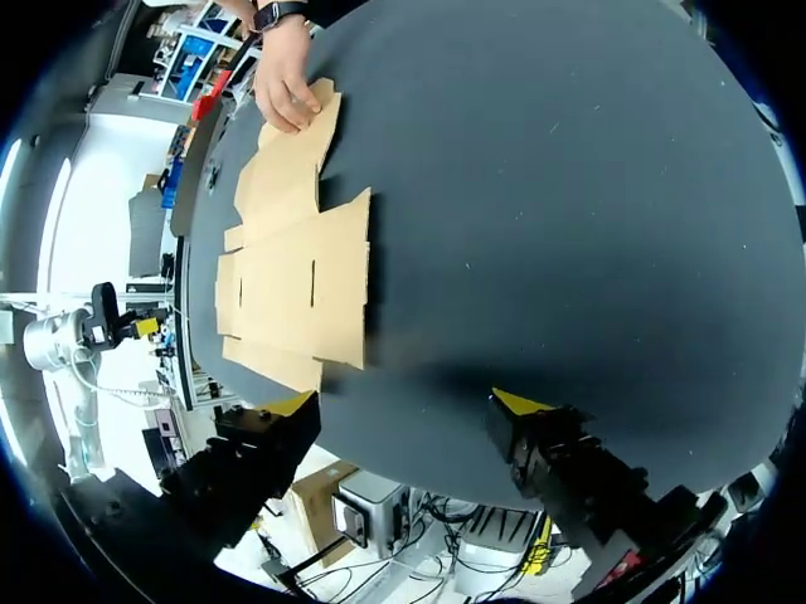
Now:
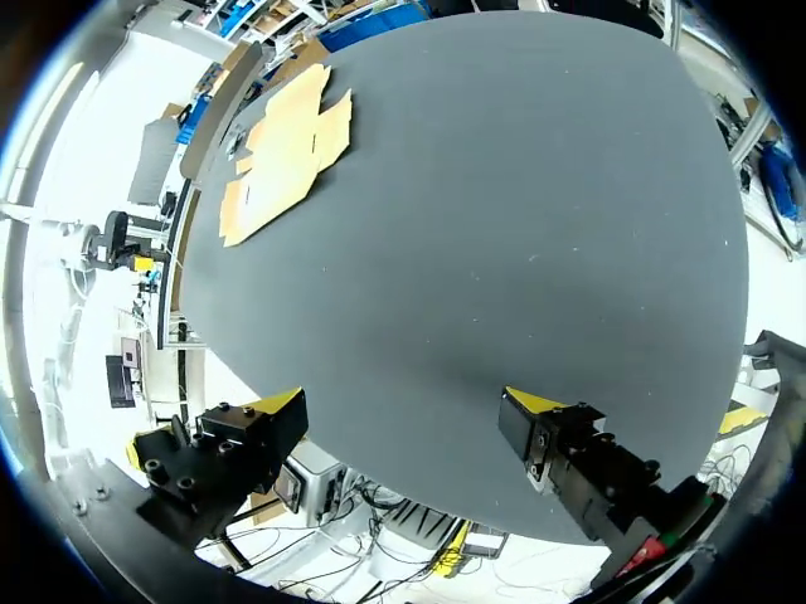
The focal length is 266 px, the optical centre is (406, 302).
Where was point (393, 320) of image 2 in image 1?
[416, 259]
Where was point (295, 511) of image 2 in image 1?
[364, 545]
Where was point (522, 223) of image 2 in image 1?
[529, 101]
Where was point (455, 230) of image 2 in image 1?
[458, 133]
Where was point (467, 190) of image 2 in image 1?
[457, 95]
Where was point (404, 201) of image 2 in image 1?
[391, 132]
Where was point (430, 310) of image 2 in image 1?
[459, 227]
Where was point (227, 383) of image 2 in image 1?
hidden
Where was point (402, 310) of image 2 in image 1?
[423, 242]
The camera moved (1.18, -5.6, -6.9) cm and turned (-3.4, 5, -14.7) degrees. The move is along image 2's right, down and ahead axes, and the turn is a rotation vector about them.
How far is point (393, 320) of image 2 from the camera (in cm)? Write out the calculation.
In image 1: (416, 259)
Lens distortion: small
Without the rotation = (416, 259) rotated by (3.4, -5, 14.7) degrees = (406, 244)
Parallax in y = 244 − 320 = -76 px
Pixels from centre = 244 − 302 = -58 px
Depth = (focal length × move down − pixels from centre × move ahead) / parallax = (266 × (-5.6) − (-58) × (-6.9)) / (-76) = (-1489.6 − 400.2) / (-76) = -1889.8 / (-76) = 24.9 cm
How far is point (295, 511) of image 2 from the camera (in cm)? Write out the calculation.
In image 1: (364, 545)
Lens distortion: too large to triangulate
Depth by eye ≈ 88.8 cm
